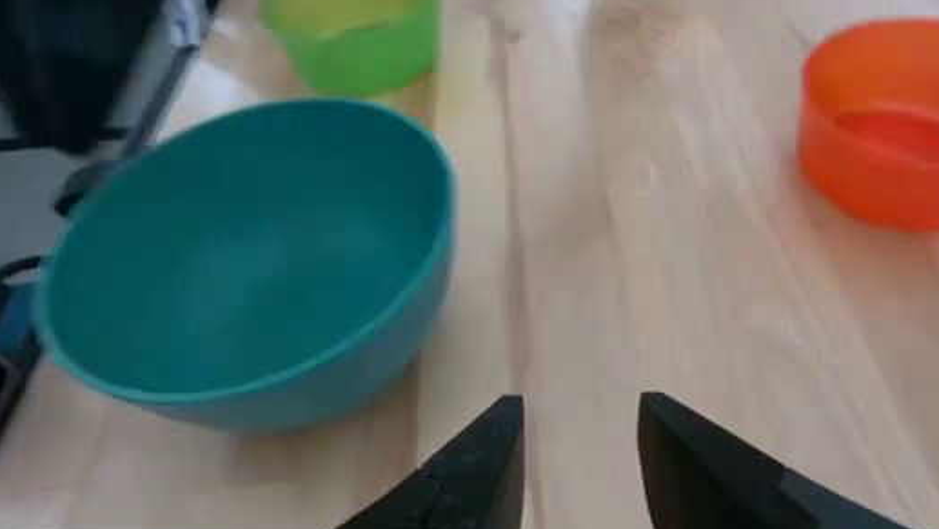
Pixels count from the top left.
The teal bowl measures 14.0cm across.
